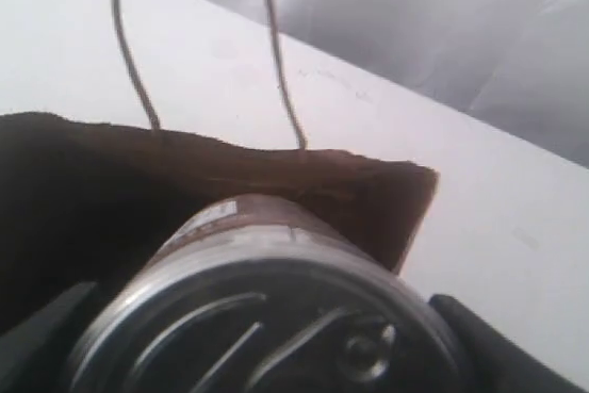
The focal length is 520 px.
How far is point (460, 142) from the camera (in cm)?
56.5
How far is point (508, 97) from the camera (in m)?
0.64
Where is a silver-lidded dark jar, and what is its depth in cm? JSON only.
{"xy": [271, 377], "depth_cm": 8.7}
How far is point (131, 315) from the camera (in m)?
0.09
